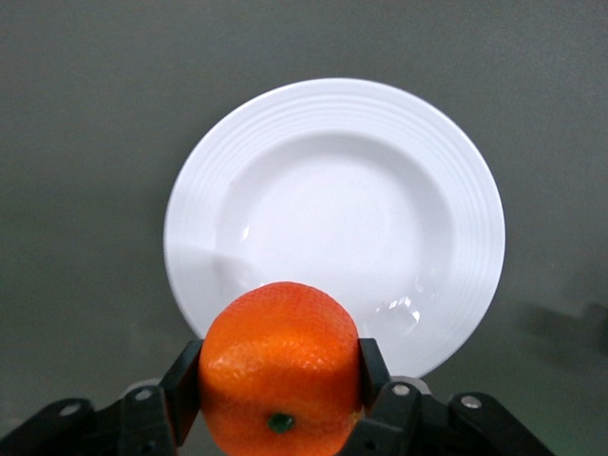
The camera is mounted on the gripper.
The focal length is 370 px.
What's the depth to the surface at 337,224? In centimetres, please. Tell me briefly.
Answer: Its depth is about 26.0 centimeters.
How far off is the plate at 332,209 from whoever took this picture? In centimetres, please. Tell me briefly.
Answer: The depth is 25.7 centimeters.
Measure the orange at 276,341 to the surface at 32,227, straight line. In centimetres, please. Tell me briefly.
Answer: It comes to 24.7 centimeters.
